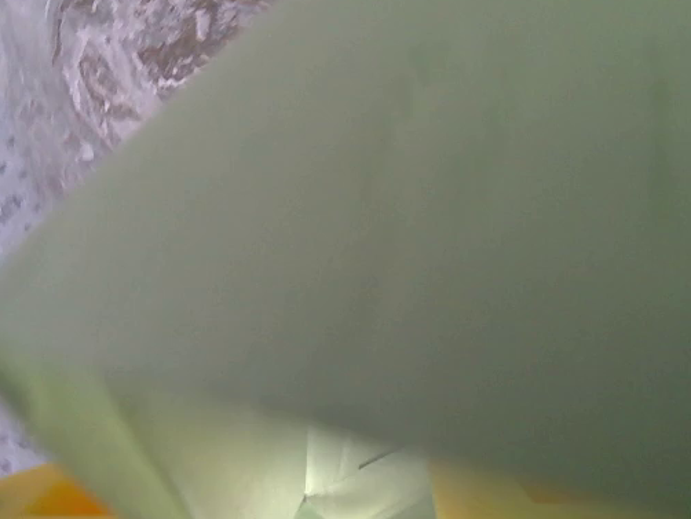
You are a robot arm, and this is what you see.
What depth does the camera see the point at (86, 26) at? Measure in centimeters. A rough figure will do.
About 28 centimeters.
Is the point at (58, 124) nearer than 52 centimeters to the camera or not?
yep
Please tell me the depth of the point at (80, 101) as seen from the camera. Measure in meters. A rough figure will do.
Around 0.34 meters.
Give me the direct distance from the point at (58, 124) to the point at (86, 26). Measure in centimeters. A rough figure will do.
They're about 13 centimeters apart.
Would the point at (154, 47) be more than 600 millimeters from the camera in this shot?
nope
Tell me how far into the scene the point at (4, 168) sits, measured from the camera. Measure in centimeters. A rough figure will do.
Its depth is about 50 centimeters.
